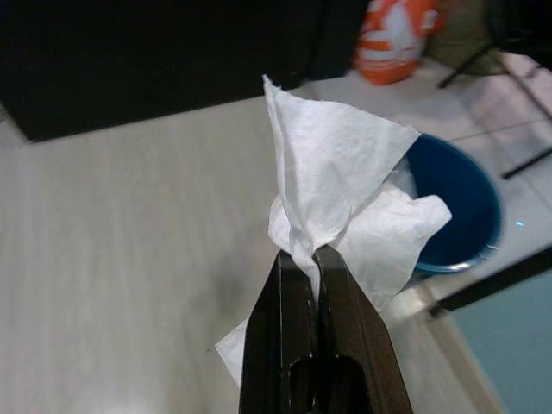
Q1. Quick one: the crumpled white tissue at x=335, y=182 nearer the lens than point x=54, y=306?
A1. yes

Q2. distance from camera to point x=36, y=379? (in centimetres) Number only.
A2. 66

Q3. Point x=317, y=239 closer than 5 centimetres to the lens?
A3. no

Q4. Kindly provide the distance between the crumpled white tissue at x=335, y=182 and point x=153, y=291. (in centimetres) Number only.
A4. 74

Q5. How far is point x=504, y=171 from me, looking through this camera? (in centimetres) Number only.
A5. 105

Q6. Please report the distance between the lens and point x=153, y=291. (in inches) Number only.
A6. 30

